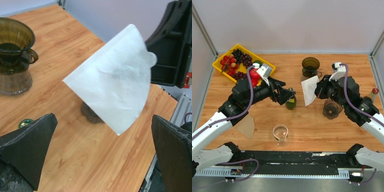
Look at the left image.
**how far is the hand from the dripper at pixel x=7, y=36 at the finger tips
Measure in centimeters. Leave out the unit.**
36.6

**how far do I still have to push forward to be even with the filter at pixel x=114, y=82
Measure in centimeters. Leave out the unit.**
7.7

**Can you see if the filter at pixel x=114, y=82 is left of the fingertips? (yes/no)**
No.

